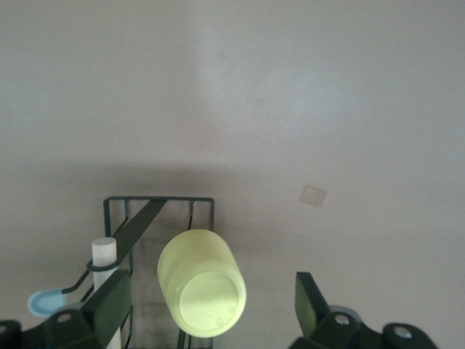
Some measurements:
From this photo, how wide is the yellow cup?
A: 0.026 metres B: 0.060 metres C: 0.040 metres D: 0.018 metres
B
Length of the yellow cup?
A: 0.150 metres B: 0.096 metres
B
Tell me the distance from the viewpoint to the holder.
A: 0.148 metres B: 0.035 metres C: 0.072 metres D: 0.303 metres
D
